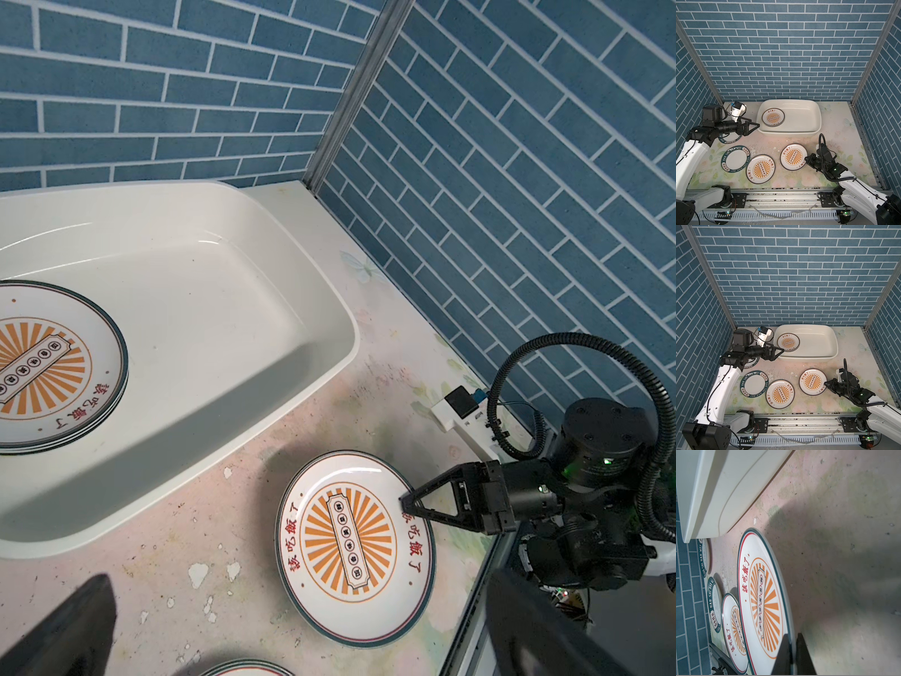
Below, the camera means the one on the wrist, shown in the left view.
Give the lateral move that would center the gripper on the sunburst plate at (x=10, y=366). left by 26.7 centimeters
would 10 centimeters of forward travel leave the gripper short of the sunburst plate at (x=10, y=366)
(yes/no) yes
